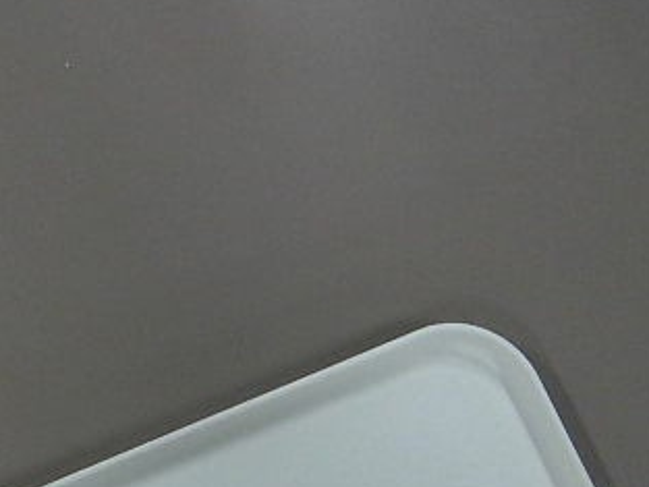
What's the distance from my viewpoint to the point at (x=401, y=378) in centimeters? Just the number.
Answer: 38.6
How distant is the point at (x=450, y=228) from the point at (x=227, y=376) in centimeters? Just the number.
Answer: 11.1
How much distance separates the camera from the point at (x=357, y=237) in centimeters? Just the number.
Answer: 40.2
Depth reading at the point at (x=227, y=376) in centimeters? Just the number.
Answer: 37.9
Estimate the camera's range to the point at (x=146, y=73). Use centimeters. Just the number.
Answer: 40.9
Checking: how far is the point at (x=450, y=228) from my camera right now in centimeters? Just the number.
Answer: 40.9
Please report the distance between the lens and the point at (x=351, y=340). Use centimeters. Just the number.
Answer: 39.0
please estimate depth for the point at (x=200, y=21)
Use centimeters. Just the number.
Answer: 41.9
